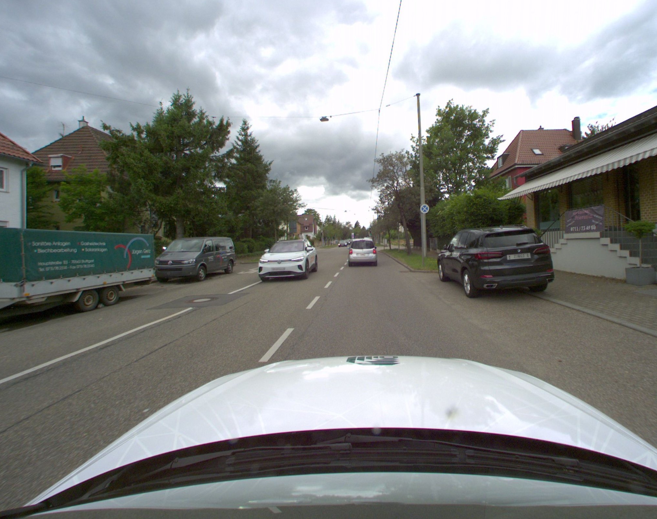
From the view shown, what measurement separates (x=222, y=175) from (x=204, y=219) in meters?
4.34

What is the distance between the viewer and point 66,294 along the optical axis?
8321 mm

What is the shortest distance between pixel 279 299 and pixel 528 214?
13.8 metres

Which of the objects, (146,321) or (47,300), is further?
(47,300)

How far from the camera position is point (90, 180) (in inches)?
965

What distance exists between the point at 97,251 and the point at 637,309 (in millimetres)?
12334

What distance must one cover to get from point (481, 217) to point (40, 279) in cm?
1671

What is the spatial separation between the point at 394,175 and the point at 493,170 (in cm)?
1185

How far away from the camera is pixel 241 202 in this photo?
37.4 meters

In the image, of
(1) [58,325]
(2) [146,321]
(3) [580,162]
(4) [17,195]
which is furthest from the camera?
(4) [17,195]

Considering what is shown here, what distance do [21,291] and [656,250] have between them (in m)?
15.0

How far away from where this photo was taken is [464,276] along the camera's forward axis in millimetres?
7758

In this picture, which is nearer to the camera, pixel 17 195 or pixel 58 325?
pixel 58 325

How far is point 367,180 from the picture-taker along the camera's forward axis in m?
21.2

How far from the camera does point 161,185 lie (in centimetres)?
2368

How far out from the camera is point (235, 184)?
38.1 metres

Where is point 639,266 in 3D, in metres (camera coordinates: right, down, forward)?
(7.84, 0.19, 7.00)

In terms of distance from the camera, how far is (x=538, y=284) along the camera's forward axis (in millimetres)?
7270

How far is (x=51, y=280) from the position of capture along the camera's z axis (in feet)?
26.3

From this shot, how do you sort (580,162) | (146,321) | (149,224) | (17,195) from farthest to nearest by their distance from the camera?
(149,224)
(17,195)
(580,162)
(146,321)

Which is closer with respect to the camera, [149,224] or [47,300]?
[47,300]

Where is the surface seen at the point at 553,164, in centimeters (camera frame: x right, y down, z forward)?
(1016, -417, 1272)

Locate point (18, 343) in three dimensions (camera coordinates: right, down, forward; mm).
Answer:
(-5478, 1437, 6569)
